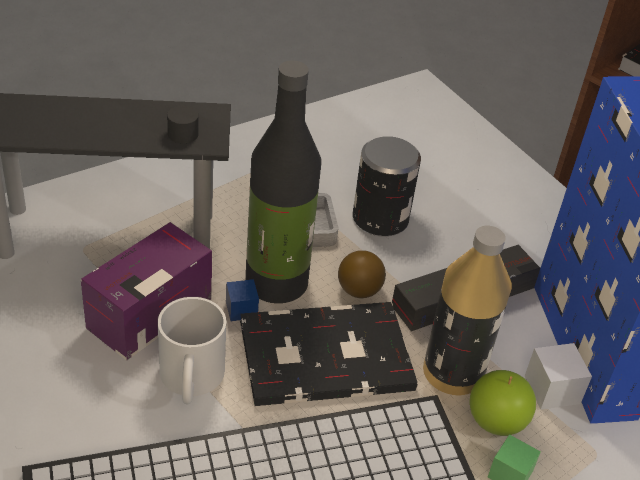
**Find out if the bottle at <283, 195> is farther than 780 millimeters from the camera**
yes

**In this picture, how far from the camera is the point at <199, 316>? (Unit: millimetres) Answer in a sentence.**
Measured from the camera, the point at <199, 316> is 1081 millimeters away.

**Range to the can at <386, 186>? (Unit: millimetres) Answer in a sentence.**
Relative to the camera, the can at <386, 186> sits at a depth of 1218 millimeters.

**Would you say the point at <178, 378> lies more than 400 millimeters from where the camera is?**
yes

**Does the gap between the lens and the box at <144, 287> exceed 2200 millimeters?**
no

